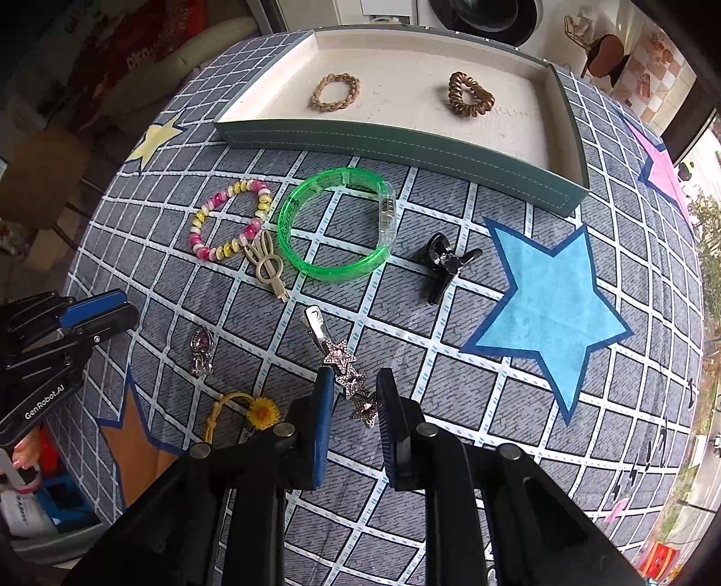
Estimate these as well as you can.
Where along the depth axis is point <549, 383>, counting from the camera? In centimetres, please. 12.8
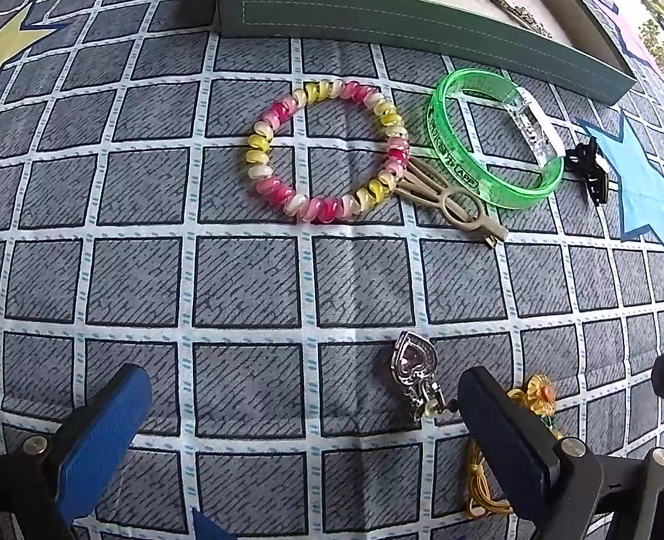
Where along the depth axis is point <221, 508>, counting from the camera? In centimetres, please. 10.6
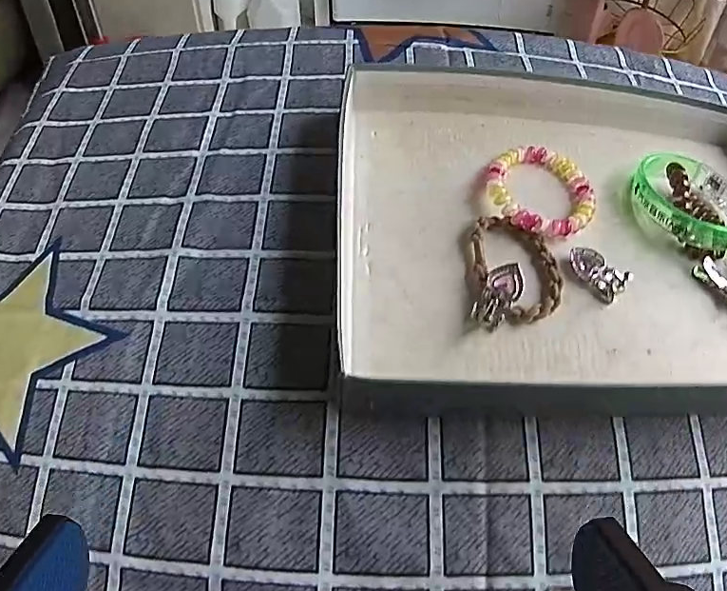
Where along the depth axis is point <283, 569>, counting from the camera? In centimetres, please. 20.9
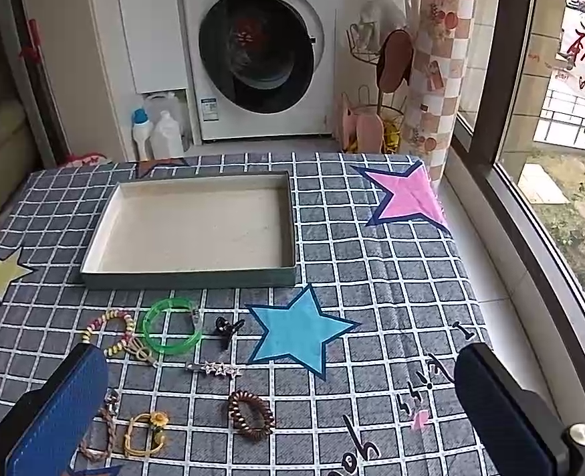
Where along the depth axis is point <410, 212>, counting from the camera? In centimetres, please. 63.6
